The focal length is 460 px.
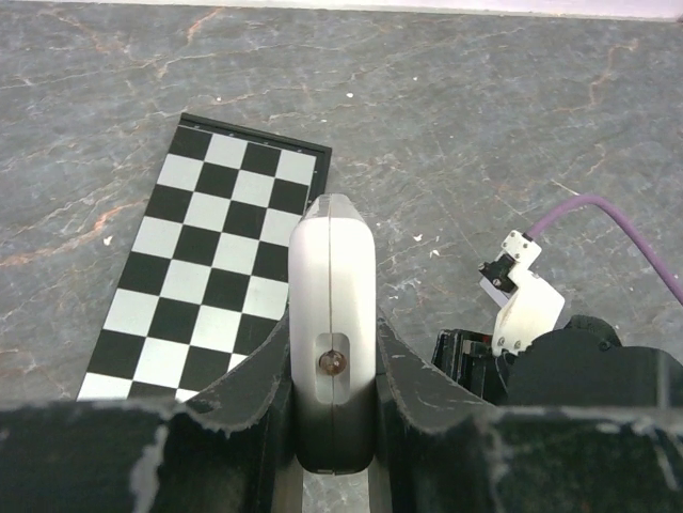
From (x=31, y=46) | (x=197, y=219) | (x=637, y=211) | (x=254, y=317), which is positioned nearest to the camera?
(x=254, y=317)

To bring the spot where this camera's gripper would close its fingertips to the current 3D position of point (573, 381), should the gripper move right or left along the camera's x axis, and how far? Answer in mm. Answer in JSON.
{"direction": "right", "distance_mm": 106}

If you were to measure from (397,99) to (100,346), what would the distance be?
1.421ft

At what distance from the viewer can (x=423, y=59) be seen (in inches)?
24.38

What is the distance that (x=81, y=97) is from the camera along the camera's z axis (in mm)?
495

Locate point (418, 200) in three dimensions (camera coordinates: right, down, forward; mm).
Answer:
(88, -64, 526)

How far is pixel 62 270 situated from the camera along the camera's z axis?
0.420 metres

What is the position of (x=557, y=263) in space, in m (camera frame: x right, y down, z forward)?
(0.249, 0.008, 0.529)

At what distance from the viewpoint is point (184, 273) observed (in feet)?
1.319

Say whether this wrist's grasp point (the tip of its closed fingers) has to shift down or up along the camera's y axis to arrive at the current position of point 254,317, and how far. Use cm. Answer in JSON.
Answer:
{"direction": "down", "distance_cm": 3.4}

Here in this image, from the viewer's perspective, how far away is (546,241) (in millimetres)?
539

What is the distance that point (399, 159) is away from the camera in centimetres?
54.4

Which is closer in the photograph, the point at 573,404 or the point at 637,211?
the point at 573,404

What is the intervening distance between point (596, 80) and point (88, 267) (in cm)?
71.0

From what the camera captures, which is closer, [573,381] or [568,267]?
[573,381]

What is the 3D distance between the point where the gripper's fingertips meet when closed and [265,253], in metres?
0.284

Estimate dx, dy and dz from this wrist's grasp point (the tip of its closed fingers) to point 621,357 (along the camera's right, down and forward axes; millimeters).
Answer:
(123, 25, 49)

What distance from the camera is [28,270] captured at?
1.358 ft

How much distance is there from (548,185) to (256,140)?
360mm

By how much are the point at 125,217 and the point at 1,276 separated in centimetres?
11.5

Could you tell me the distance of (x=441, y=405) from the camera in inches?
2.93

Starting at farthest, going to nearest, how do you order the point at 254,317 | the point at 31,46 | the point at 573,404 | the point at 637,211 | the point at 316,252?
the point at 637,211 → the point at 31,46 → the point at 254,317 → the point at 573,404 → the point at 316,252

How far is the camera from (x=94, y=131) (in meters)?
0.481

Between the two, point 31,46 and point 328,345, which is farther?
point 31,46

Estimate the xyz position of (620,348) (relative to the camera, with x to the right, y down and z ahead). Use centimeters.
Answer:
(12.3, 4.1, 20.1)

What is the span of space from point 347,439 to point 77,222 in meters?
0.435

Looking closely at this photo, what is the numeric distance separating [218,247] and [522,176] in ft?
1.250
